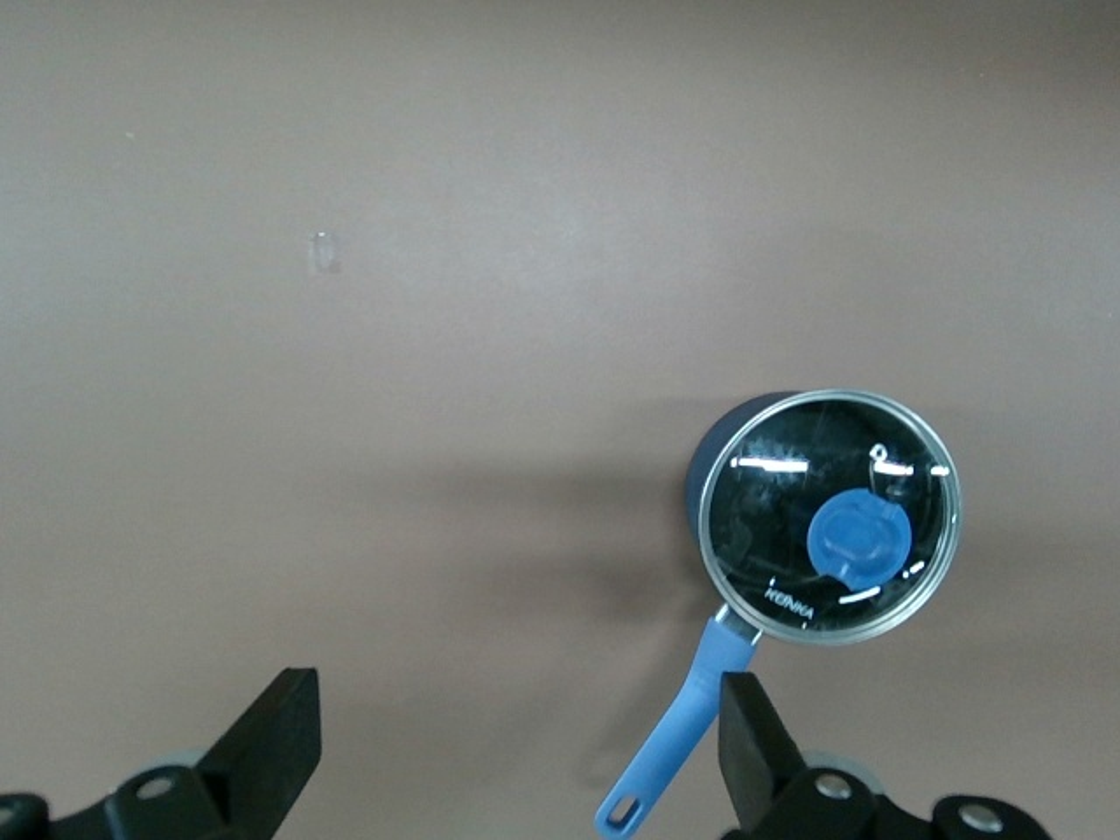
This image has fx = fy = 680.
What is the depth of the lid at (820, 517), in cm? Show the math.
Real size: about 17.4 cm
Opposite edges: (699, 517), (959, 517)
Size in pixels = 959 - 699 = 260 px
Depth = focal length * real size / size in pixels = 680 * 17.4 / 260 = 45.5 cm
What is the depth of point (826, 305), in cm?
50.6
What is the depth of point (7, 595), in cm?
53.2
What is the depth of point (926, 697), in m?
0.55
